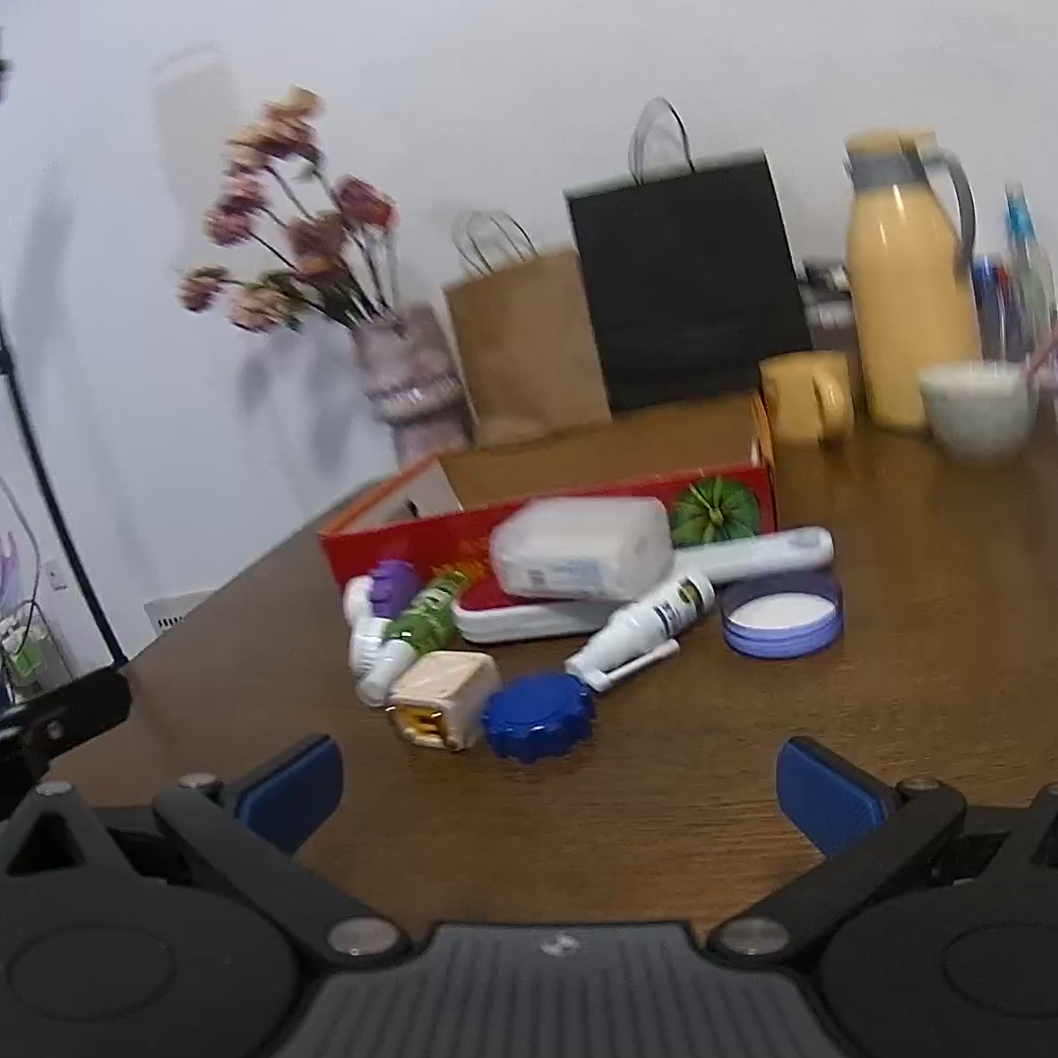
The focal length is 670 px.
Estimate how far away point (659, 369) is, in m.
0.776
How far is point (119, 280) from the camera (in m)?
1.011
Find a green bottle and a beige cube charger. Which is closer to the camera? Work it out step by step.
Green bottle: at (431, 615), depth ~ 41.3 cm
Beige cube charger: at (442, 700), depth ~ 30.8 cm
Depths: 30.8 < 41.3
Closer: beige cube charger
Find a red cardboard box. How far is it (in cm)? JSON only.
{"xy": [399, 543], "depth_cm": 45.9}
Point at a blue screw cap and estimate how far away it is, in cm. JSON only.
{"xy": [538, 715], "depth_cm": 30.2}
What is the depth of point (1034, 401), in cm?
45.0
